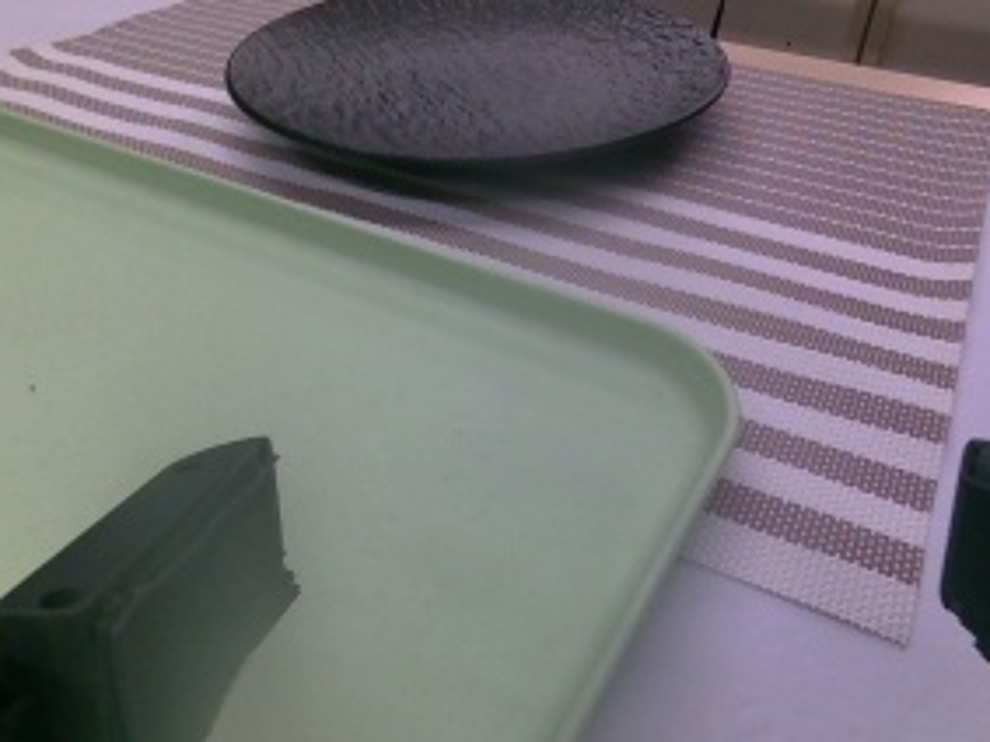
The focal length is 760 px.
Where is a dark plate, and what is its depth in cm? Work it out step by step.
Pixel: (442, 82)
Opposite edges: (229, 82), (725, 82)
Apparent size = 725 - 229 = 496 px
Real size ~ 19.6 cm
Depth = focal length * real size / apparent size = 760 * 19.6 / 496 = 30.0 cm
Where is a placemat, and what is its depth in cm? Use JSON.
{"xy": [774, 232], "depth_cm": 25.7}
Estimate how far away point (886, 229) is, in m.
0.259
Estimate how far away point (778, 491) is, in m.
0.175
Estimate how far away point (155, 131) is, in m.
0.313
